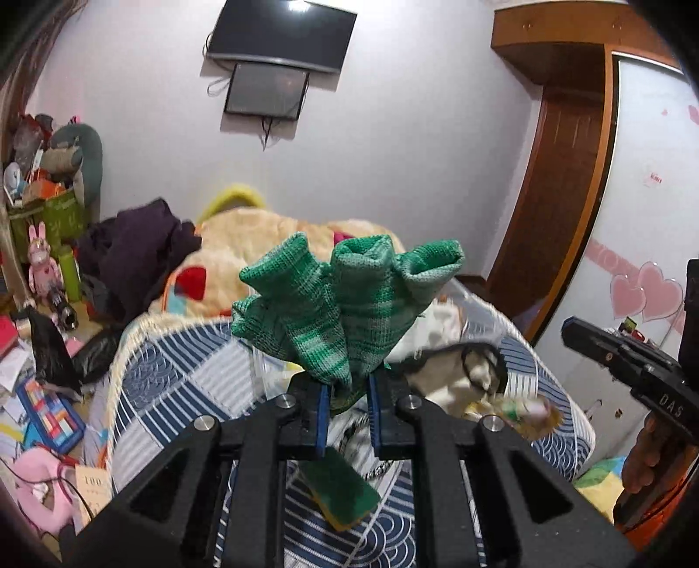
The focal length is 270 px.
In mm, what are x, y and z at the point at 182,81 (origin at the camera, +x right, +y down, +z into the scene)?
(-877, -1055, 898)

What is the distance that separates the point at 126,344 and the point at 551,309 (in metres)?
1.630

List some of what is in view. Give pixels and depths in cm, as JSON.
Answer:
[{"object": "green-and-yellow sponge", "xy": [341, 490], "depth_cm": 14.1}, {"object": "blue-and-white patterned cloth", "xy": [175, 385], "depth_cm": 21.7}, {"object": "green knitted glove", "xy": [344, 304], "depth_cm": 8.8}]

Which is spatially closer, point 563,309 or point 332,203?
point 563,309

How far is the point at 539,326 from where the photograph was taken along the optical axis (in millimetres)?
1198

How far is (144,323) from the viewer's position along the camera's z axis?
284 millimetres

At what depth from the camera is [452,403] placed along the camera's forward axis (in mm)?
218

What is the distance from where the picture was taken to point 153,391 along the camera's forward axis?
0.202 m

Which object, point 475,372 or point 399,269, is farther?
point 475,372

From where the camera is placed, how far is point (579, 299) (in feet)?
3.250

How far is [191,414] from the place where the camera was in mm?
196

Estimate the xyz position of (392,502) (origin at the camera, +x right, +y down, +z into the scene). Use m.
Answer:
(0.034, 0.178, 0.161)

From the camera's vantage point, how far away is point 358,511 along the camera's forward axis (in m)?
0.131

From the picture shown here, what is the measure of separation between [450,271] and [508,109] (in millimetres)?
2407

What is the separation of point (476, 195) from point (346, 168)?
111.6 cm

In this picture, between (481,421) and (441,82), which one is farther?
(441,82)

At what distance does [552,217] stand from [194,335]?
2332 millimetres

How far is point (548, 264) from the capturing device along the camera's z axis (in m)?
1.702
